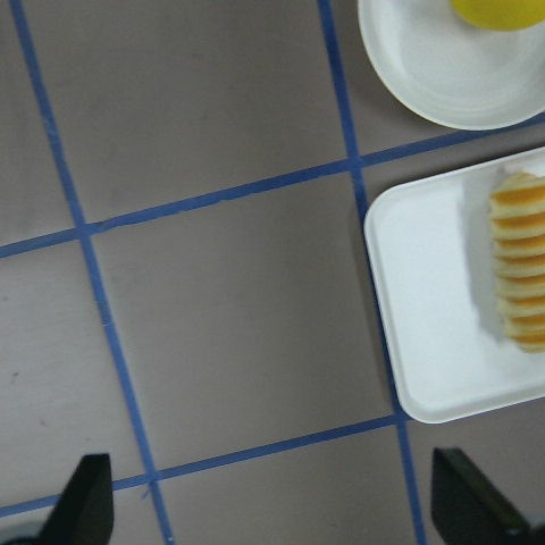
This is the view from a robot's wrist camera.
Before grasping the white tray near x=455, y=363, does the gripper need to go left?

no

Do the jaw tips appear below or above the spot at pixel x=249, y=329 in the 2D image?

below

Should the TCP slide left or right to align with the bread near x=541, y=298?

right

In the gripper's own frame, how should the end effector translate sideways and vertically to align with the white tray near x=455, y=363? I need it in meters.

0.194 meters right, then 0.062 meters down

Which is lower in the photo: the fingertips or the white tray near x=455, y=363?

the fingertips

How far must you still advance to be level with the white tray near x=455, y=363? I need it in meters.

roughly 0.319 meters

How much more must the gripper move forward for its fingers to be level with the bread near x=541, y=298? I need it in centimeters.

roughly 27.6 centimeters

